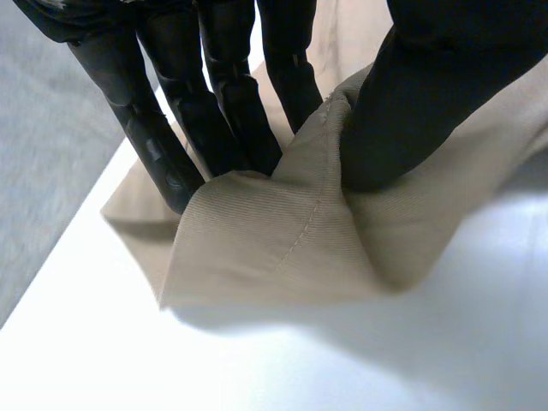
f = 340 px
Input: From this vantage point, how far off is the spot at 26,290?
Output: ~443 millimetres
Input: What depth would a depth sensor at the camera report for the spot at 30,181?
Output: ~458 millimetres
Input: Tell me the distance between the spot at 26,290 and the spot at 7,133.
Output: ~210 millimetres
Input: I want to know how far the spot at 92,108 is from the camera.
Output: ~504 millimetres
